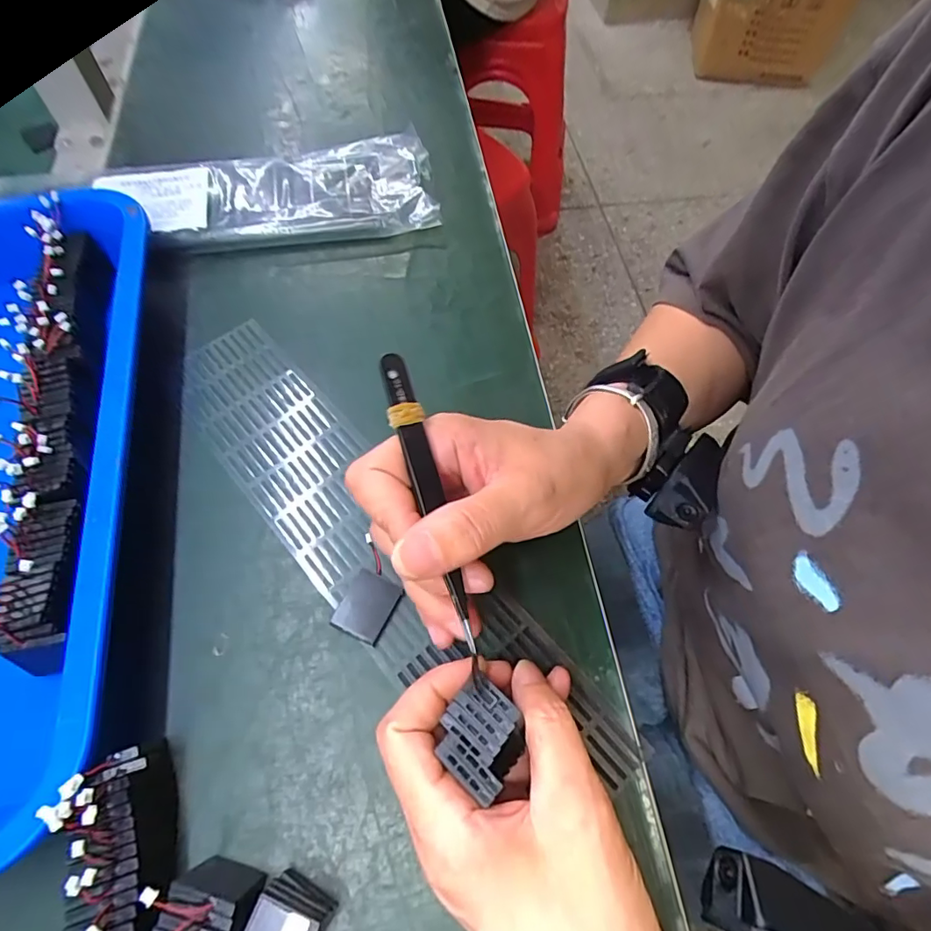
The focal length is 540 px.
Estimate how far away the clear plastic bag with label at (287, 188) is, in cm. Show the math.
Opposite edges: (92, 186), (419, 140)
Actual size across the view ≈ 24.5 cm
Size in pixels = √((419 − 92)² + (186 − 140)²) = 330 px
Depth = focal length × actual size ÷ size in pixels = 540 × 24.5 ÷ 330 = 40.1 cm
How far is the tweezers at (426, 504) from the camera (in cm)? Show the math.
Opposite edges: (379, 360), (480, 675)
Actual size across the view ≈ 12.9 cm
Size in pixels = √((480 − 379)² + (675 − 360)²) = 331 px
Depth = focal length × actual size ÷ size in pixels = 540 × 12.9 ÷ 331 = 21.0 cm
